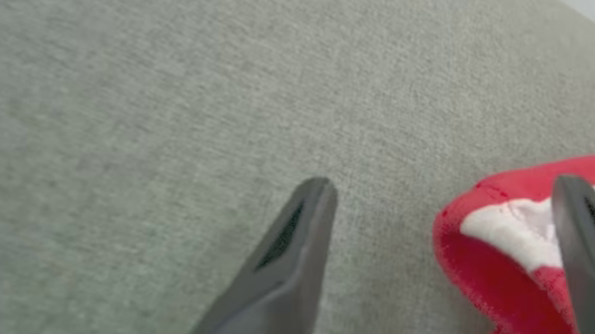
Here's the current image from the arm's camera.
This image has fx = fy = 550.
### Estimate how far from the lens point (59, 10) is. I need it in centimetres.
15.4

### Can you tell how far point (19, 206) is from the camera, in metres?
0.125

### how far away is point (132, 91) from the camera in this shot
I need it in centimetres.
14.7

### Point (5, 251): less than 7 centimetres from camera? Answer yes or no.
No.

